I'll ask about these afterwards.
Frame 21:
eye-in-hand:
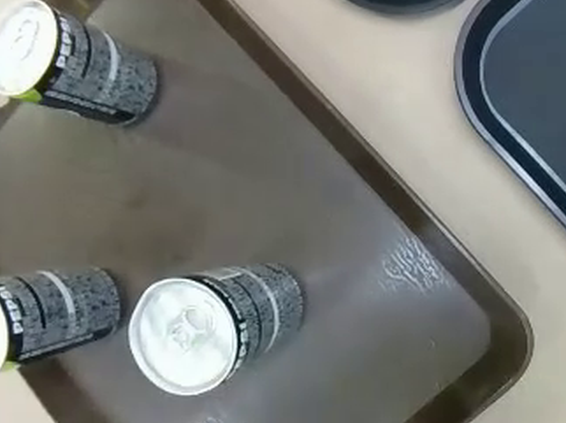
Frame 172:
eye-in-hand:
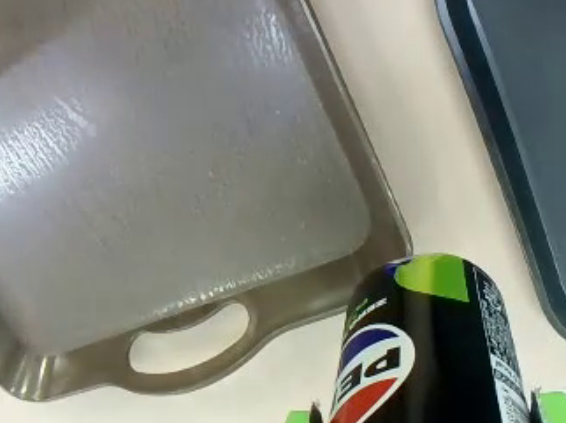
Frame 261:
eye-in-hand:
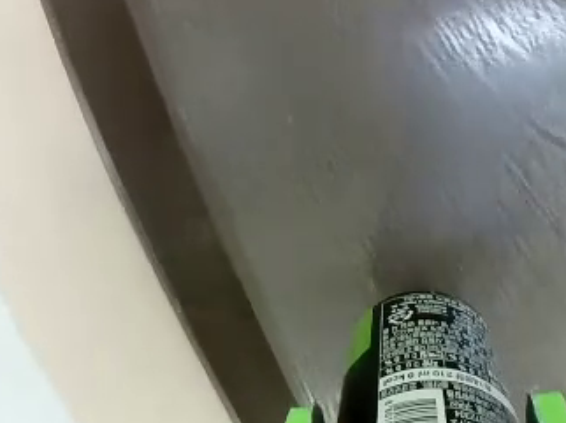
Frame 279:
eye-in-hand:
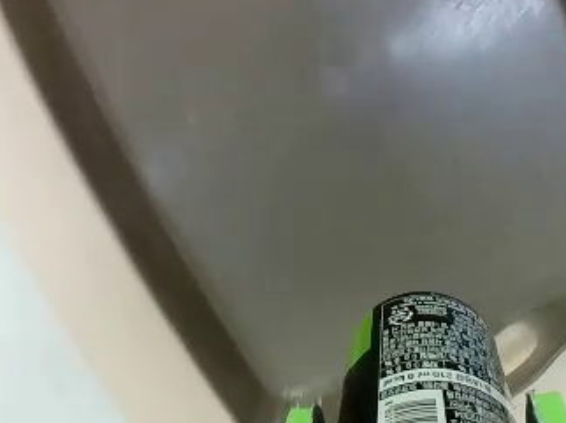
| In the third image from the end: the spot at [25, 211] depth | 35.5 cm |
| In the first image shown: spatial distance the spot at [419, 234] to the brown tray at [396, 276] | 2.8 cm |
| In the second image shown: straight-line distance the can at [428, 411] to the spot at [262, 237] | 21.9 cm |
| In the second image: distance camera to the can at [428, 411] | 11.9 cm |
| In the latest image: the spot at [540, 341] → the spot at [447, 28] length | 18.4 cm |
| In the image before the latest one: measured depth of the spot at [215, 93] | 21.9 cm |
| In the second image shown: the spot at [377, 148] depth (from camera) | 30.6 cm |
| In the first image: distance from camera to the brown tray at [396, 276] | 36.2 cm |
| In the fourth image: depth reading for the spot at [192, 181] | 36.0 cm |
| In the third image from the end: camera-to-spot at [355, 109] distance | 29.7 cm |
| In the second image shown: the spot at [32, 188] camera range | 34.8 cm |
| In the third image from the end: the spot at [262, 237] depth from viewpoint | 33.3 cm |
